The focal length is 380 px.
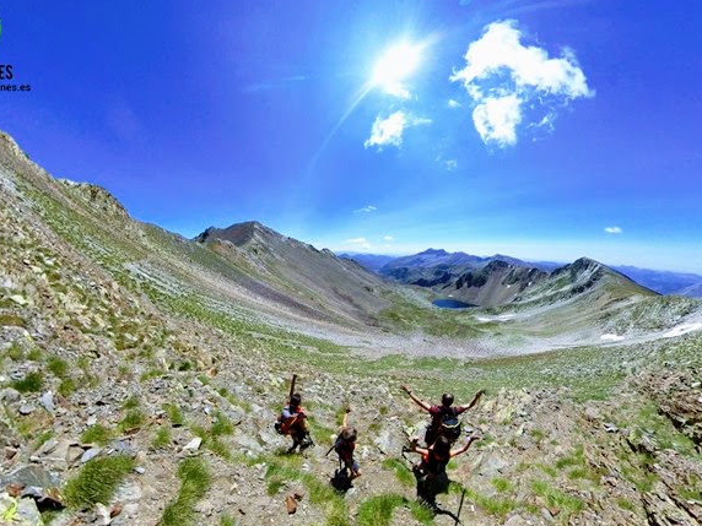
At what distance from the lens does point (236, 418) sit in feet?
40.4

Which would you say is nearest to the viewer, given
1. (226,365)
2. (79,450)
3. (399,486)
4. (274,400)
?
(79,450)

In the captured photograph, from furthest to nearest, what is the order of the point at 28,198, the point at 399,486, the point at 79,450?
the point at 28,198 > the point at 399,486 > the point at 79,450

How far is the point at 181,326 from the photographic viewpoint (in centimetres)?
2497

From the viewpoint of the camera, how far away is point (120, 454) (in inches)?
356

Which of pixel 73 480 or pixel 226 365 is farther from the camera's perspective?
pixel 226 365

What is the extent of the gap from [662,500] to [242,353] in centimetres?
2344

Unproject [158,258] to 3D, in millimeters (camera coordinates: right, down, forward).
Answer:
(-28369, -742, 58021)

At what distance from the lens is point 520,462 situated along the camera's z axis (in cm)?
1289

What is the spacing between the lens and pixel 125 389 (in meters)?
11.8

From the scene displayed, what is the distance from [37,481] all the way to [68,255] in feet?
68.2

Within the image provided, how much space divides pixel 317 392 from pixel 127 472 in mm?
12933

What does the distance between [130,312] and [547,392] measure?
23475mm

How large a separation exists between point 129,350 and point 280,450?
785 centimetres

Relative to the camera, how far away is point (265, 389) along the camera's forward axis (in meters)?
17.7

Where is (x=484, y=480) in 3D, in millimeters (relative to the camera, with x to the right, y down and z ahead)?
(4077, 6619, 11573)

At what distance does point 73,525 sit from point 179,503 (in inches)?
72.0

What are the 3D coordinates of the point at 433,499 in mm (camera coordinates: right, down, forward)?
(2255, 6399, 10311)

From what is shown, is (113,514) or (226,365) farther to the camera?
(226,365)

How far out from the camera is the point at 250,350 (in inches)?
1202

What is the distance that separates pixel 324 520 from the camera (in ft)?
28.9

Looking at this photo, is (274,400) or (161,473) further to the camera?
(274,400)

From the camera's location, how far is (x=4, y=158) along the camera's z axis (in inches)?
1987
